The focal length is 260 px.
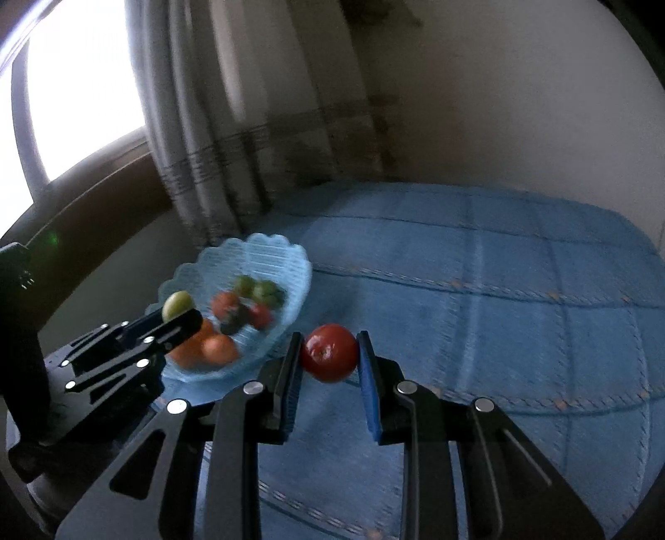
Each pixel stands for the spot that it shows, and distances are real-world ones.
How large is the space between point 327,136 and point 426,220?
1.224 feet

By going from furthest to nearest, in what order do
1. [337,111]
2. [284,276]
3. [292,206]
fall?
[337,111]
[292,206]
[284,276]

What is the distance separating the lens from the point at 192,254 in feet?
1.440

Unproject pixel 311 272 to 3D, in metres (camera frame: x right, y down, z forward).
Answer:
(-0.025, -0.002, 0.336)

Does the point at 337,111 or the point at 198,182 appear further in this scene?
the point at 337,111

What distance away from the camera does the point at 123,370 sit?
0.301ft

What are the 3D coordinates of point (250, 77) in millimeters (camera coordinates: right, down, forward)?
(-160, -395, 382)

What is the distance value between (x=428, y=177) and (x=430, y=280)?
96.6 cm

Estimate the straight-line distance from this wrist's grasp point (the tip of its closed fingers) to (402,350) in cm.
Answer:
12.3

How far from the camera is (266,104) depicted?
44.0 cm

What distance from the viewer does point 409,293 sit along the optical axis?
0.898 ft

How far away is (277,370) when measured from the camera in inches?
3.66

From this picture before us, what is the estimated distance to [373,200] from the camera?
1.495 ft

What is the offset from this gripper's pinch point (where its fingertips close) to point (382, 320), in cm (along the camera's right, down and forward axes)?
(5.3, 1.1, 12.7)

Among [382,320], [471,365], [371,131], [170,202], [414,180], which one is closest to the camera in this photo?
[471,365]

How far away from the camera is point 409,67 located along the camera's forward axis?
76.6 centimetres

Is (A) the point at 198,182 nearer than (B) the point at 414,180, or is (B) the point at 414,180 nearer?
(A) the point at 198,182

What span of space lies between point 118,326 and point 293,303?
0.183m

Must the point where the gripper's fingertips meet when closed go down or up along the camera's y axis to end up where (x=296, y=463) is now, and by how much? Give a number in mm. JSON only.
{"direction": "down", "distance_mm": 115}

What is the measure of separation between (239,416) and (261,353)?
14.4 cm

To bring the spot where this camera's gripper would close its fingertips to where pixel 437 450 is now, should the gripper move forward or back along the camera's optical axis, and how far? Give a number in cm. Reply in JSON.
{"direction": "back", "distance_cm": 8.0}

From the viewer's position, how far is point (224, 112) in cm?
34.3

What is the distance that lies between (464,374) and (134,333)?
10.72 inches

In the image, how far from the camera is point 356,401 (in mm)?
197

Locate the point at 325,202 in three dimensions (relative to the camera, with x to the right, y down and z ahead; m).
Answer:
(-0.010, -0.139, 0.486)

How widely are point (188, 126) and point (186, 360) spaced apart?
12.02 inches

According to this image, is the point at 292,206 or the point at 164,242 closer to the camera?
the point at 164,242
